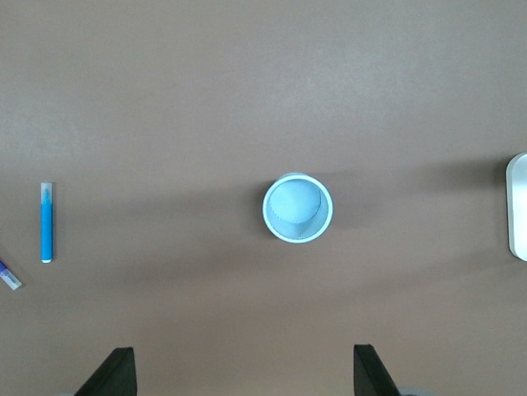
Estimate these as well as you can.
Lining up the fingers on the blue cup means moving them 5.6 cm right and 2.7 cm up.
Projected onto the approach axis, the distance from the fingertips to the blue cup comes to 41.5 cm.
